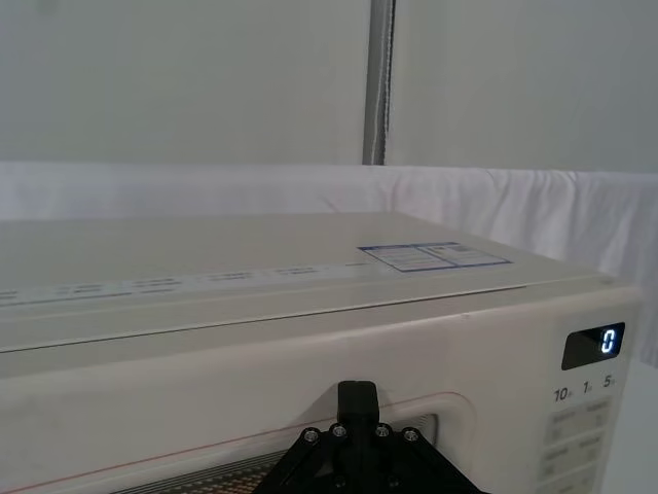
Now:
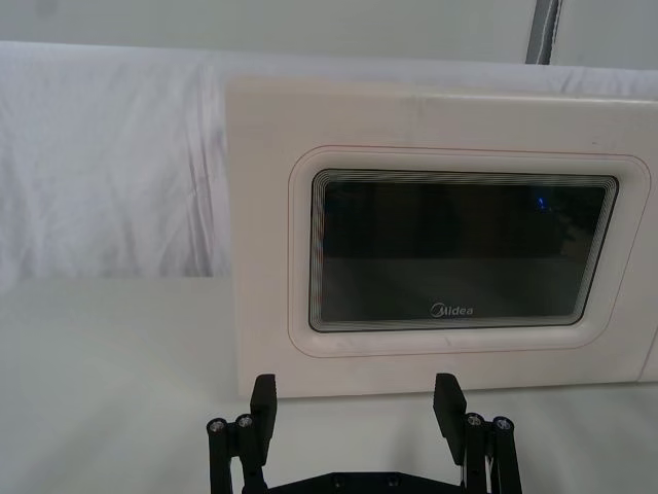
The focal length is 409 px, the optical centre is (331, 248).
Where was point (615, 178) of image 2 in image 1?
[432, 414]
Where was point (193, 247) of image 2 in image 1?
out of view
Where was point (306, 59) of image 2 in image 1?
[70, 170]
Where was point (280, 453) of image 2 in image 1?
out of view
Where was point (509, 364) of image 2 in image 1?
out of view
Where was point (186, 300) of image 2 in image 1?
out of view
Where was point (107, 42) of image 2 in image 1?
out of view
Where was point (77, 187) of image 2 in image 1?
out of view
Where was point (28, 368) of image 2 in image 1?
out of view
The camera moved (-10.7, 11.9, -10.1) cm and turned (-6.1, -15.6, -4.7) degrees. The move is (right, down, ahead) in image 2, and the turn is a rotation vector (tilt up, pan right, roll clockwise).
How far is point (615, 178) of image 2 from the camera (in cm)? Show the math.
In image 1: (432, 414)
Lens distortion: small
Without the rotation = (432, 414) rotated by (6.1, 15.6, 4.7) degrees = (541, 393)
Shift in y = 393 − 178 = 215 px
Pixels from centre = 393 − 248 = 145 px
Depth = (focal length × move down − pixels from centre × move ahead) / shift = (409 × 11.9 − 145 × (-10.1)) / 215 = (4867.1 − (-1464.5)) / 215 = 6331.6 / 215 = 29.4 cm
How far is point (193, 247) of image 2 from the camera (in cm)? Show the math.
In image 1: out of view, so can't triangulate
Depth ≈ 62.8 cm
